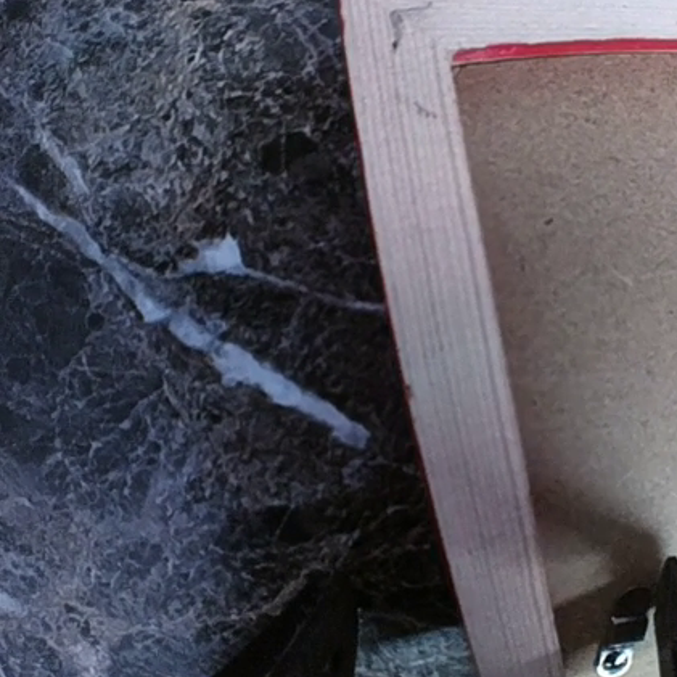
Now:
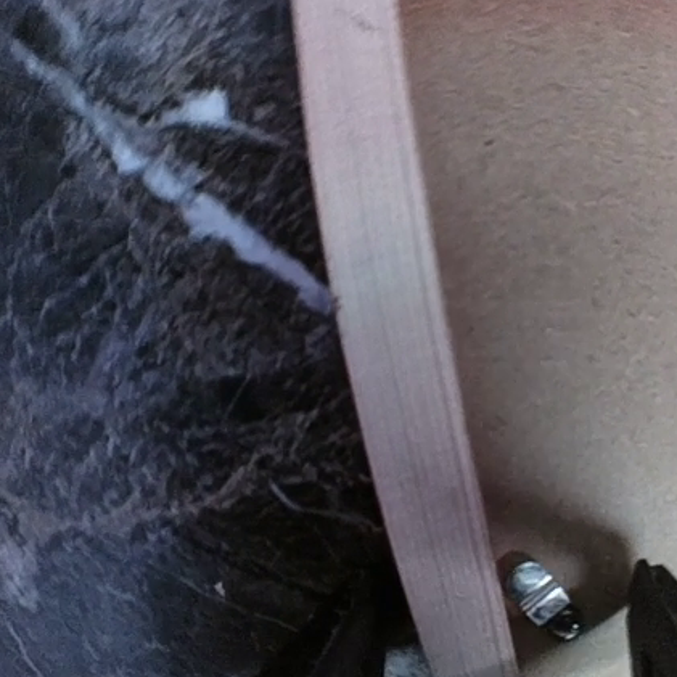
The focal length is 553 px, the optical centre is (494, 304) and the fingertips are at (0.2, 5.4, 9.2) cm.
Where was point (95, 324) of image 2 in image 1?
[143, 463]
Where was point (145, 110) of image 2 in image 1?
[161, 260]
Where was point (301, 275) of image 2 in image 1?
[333, 415]
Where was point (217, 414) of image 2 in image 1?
[266, 538]
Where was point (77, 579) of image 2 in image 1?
[149, 671]
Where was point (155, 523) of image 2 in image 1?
[217, 627]
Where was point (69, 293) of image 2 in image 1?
[114, 436]
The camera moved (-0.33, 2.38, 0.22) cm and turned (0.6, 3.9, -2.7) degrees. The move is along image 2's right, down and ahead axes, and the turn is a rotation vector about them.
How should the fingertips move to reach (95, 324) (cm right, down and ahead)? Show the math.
In image 1: (143, 463)
Lens distortion: too large to triangulate
Estimated depth: about 7.8 cm
Right of the camera: about -6.9 cm
Down from the camera: about 0.3 cm
From the fingertips = (right, down, depth) - fingertips = (-6.9, 0.3, 7.8) - (0.2, 5.4, 9.2) = (-7.1, -5.1, -1.4) cm
Between the fingers? no
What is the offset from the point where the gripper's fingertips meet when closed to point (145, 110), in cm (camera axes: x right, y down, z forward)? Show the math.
In image 1: (161, 260)
Lens distortion: too large to triangulate
Estimated depth: about 7.8 cm
Right of the camera: about -6.0 cm
Down from the camera: about -3.4 cm
From the fingertips = (right, down, depth) - fingertips = (-6.0, -3.4, 7.8) - (0.2, 5.4, 9.2) = (-6.2, -8.8, -1.4) cm
Between the fingers? no
